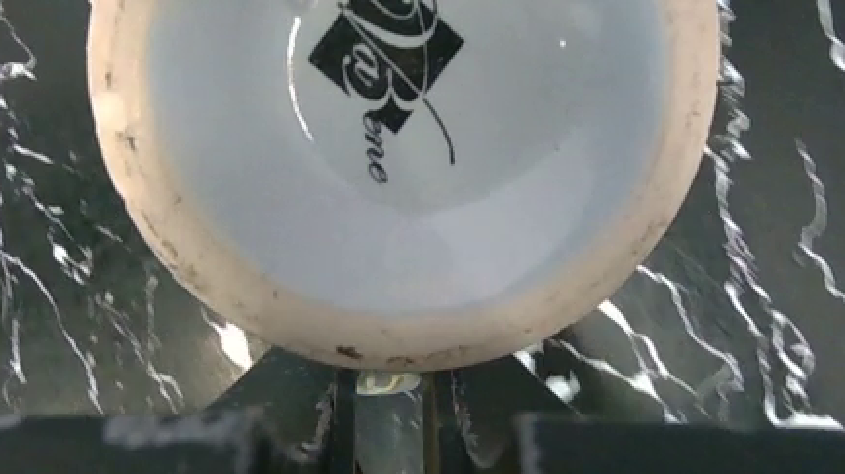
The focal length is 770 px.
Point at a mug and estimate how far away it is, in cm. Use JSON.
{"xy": [402, 32], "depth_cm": 9.5}
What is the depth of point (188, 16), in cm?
8.7
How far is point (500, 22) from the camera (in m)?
0.09
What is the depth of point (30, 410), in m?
0.34
